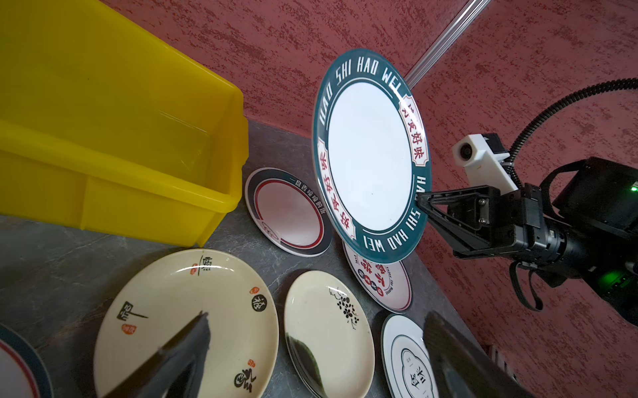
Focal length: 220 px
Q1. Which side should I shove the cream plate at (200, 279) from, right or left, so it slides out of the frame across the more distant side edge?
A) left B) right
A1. A)

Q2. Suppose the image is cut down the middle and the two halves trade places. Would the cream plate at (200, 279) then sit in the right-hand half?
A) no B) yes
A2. B)

